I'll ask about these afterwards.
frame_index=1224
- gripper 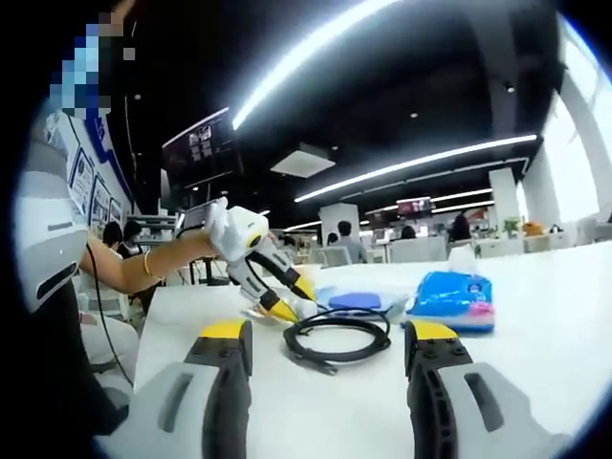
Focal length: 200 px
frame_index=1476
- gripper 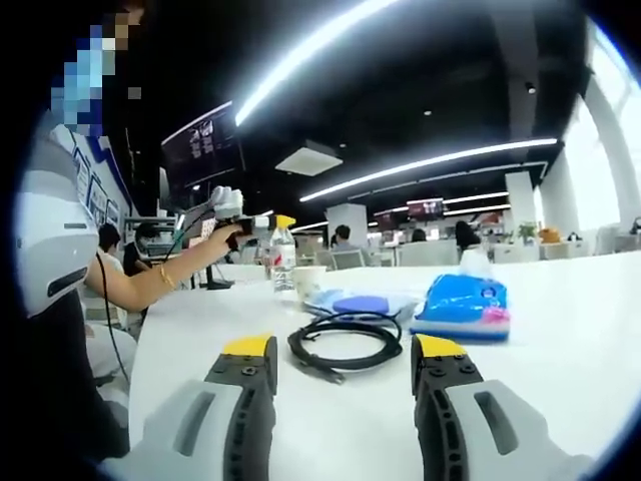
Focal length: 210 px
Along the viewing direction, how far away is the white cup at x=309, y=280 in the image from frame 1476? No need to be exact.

0.4m

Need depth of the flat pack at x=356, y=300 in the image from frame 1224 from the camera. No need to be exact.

0.4m

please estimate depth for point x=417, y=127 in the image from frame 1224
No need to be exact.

3.1m

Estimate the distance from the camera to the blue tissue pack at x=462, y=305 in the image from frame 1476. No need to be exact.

0.2m

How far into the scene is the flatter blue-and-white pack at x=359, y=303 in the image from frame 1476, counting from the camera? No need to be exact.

0.4m

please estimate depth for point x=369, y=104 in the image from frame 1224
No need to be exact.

2.6m

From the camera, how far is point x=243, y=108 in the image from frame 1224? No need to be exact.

2.1m

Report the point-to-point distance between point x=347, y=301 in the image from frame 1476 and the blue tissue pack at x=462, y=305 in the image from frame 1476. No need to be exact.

0.2m

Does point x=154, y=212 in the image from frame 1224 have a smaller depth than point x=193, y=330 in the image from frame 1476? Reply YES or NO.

NO

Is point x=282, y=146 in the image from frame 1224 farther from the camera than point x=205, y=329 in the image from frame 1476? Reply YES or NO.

YES

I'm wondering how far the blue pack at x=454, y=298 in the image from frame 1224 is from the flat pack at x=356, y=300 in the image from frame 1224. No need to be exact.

0.2m

